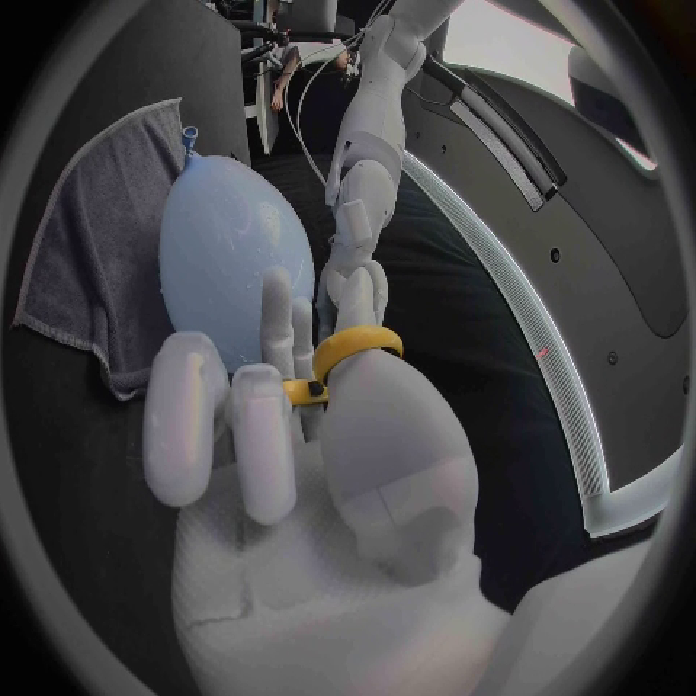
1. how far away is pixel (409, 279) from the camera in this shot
Close to 45.0 in.
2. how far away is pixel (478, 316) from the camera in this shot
Close to 43.9 in.
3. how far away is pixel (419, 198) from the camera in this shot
Close to 70.0 in.
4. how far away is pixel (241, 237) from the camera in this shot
Close to 5.0 in.
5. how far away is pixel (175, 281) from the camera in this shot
Close to 4.7 in.
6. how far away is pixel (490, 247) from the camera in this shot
Close to 50.5 in.
